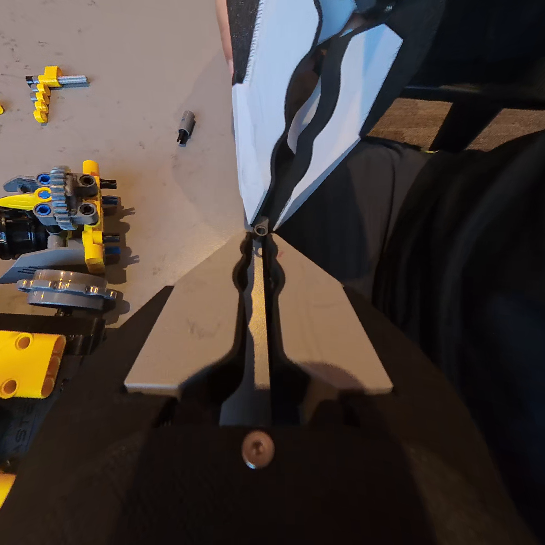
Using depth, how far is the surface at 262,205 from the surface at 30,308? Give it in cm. About 14.0 cm.
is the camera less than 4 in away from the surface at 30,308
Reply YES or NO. NO.
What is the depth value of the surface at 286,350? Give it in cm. About 7.4 cm.
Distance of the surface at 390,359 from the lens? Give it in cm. About 7.3 cm.
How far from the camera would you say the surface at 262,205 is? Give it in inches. About 5.4 in.
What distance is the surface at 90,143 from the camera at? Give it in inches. About 6.9 in.
